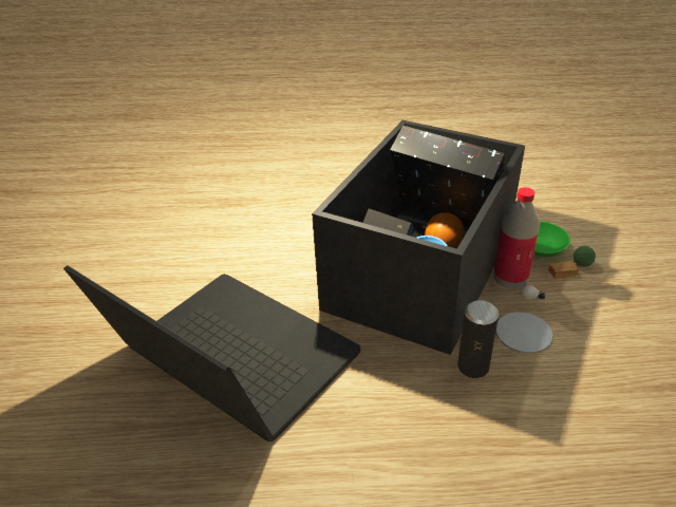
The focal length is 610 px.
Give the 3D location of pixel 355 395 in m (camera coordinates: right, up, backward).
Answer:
(0.028, -0.230, -0.990)

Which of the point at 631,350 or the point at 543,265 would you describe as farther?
the point at 543,265

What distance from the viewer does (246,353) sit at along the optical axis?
3.467ft

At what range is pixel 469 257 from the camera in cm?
96.9

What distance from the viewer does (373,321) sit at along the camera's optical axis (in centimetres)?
109.5

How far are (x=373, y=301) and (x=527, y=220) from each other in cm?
31.5

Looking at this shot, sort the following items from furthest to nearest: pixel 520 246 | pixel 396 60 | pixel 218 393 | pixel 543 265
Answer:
pixel 396 60
pixel 543 265
pixel 520 246
pixel 218 393

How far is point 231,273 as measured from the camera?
1246 mm

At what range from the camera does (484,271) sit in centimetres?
113.5

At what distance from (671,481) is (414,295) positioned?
46.0 cm

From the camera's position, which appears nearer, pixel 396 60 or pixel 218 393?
pixel 218 393

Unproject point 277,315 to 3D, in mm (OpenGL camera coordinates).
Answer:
(-110, -113, -1127)

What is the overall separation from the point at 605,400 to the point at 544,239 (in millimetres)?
424

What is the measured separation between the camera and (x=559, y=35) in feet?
7.492

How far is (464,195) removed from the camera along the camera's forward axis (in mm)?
1160

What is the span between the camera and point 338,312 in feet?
3.694

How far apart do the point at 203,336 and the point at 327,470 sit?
34.5cm

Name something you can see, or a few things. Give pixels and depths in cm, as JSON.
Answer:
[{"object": "box", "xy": [445, 171], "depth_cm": 111.7}, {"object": "block", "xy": [563, 269], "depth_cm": 118.7}, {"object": "laptop", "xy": [240, 337], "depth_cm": 108.5}, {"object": "coaster", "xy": [524, 333], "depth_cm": 107.7}]
